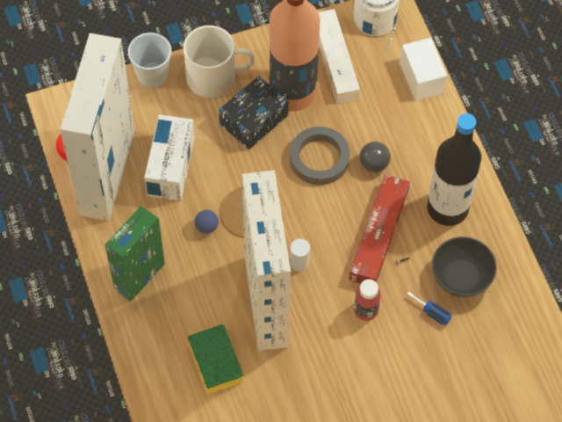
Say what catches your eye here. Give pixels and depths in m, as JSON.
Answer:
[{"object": "ball", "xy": [375, 156], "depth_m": 2.829}, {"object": "screwdriver", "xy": [434, 310], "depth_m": 2.726}]

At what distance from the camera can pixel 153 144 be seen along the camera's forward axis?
281.8 centimetres

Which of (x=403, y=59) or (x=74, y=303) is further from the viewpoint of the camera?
(x=74, y=303)

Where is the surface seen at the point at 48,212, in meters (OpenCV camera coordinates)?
(-0.567, 0.003, 3.876)

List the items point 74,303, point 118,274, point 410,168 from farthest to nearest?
1. point 74,303
2. point 410,168
3. point 118,274

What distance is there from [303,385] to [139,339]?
0.29m

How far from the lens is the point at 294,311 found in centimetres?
274.8

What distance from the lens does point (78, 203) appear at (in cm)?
278.7

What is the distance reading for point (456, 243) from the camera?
2776mm

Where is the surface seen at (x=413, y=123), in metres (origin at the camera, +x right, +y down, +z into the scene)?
(0.243, -0.161, 2.923)

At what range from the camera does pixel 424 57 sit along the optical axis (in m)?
2.91

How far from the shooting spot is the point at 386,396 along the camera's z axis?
267.8 cm

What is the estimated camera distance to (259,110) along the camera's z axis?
2870mm

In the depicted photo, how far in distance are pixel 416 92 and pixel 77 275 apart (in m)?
1.21

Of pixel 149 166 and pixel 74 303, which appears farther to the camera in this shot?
pixel 74 303

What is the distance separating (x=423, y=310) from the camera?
2.74m

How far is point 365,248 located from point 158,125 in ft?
1.42

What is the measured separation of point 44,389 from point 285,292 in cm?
130.9
